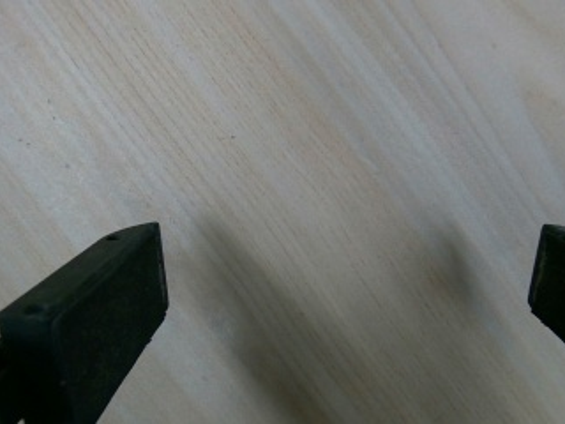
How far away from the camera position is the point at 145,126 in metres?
0.11

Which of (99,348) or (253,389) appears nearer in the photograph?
(99,348)

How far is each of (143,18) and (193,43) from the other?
1.6 centimetres

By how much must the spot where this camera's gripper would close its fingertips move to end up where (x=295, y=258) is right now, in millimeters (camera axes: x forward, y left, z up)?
(0, 14, -7)

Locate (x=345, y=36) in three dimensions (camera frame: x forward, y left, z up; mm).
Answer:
(110, -18, 51)

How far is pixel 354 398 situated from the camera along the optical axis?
11.1 centimetres

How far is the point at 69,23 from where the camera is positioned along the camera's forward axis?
11.3 cm

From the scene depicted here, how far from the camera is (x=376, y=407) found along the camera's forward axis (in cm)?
11.1

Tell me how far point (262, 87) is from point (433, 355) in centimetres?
9.3

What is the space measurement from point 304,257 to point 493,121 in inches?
2.71

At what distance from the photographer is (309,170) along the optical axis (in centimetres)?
11.1

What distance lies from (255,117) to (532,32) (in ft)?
0.28

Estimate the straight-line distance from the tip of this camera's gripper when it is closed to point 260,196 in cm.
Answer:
2.6

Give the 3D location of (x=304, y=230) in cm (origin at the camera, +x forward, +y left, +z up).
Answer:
(11.1, -0.7, -0.5)

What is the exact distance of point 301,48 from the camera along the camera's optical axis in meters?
0.11

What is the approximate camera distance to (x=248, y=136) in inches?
4.38

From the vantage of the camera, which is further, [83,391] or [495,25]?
[495,25]

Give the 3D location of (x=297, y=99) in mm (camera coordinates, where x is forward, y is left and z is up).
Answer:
(111, -5, 32)

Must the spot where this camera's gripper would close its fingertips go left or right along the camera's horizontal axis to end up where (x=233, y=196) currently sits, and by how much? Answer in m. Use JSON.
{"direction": "left", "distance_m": 0.032}

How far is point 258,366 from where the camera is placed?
4.42 inches

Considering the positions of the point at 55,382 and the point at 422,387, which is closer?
the point at 55,382

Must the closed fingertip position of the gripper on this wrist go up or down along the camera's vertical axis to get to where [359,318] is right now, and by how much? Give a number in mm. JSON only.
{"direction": "down", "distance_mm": 25}

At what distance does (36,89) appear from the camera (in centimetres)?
11.3

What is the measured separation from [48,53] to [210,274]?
0.254 feet

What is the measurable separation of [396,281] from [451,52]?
0.07 m
